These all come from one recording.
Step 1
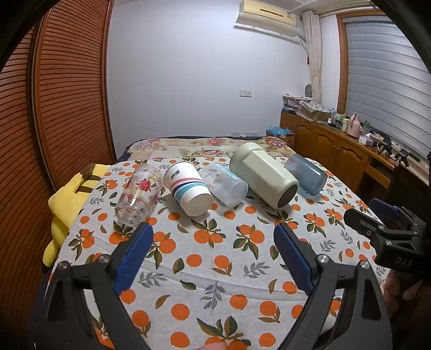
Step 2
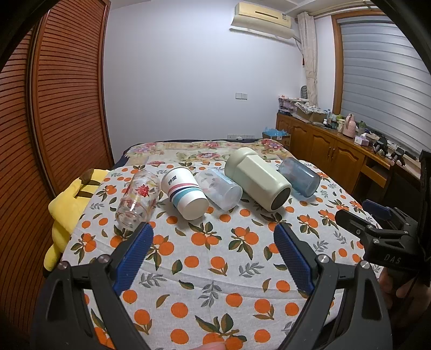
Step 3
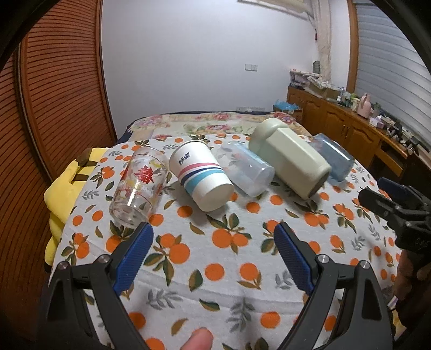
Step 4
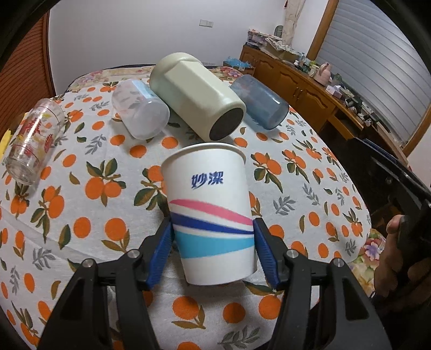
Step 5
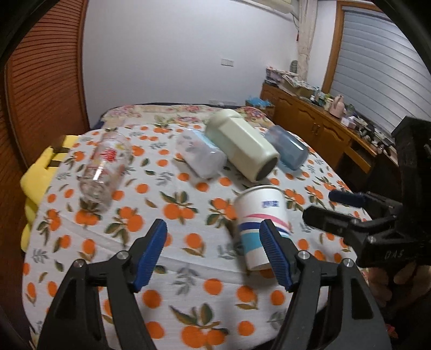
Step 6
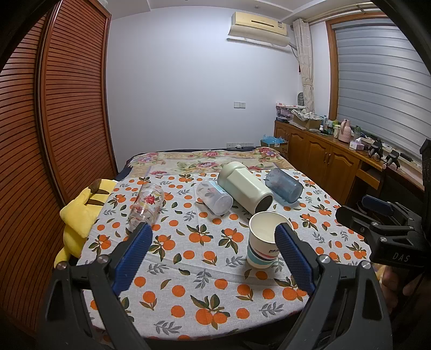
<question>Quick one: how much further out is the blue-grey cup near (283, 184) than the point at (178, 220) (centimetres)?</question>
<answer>6.3</answer>
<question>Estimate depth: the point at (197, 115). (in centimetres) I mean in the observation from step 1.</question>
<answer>207.6</answer>
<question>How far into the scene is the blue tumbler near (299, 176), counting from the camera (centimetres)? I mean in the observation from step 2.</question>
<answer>35.2</answer>
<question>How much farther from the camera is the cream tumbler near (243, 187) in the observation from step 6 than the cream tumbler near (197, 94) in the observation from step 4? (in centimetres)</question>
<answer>19.9</answer>
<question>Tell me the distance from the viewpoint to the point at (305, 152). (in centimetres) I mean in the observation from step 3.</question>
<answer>21.6</answer>
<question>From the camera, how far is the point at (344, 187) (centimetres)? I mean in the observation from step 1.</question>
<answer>37.5</answer>
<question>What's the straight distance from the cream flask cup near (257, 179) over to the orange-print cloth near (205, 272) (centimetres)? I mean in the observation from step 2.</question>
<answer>18.7</answer>
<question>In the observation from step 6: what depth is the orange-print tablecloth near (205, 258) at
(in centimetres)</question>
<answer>26.9</answer>
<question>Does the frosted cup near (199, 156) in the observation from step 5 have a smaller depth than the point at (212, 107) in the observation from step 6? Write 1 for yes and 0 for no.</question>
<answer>1</answer>
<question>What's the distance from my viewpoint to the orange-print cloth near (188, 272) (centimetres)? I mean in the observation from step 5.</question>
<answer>16.1</answer>
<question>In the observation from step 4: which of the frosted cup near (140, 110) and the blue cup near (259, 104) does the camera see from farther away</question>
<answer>blue cup</answer>
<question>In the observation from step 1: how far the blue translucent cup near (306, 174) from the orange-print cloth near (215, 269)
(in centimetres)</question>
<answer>28.3</answer>
